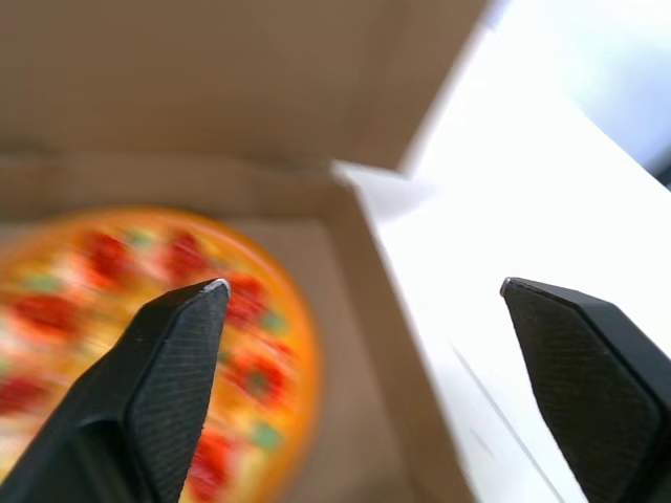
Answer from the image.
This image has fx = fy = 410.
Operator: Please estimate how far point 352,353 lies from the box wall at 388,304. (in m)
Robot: A straight line from point 352,353 to the box wall at 388,304 would be 0.036 m long.
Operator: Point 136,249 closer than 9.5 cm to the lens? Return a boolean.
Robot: false
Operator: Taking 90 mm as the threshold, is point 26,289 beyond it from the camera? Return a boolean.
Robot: true
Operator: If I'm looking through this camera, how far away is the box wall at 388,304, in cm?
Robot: From the viewpoint of this photo, the box wall at 388,304 is 23.1 cm away.
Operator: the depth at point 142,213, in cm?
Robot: In camera coordinates, point 142,213 has a depth of 23.3 cm.
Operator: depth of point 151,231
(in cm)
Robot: Relative to the camera, point 151,231 sits at a depth of 22.8 cm.
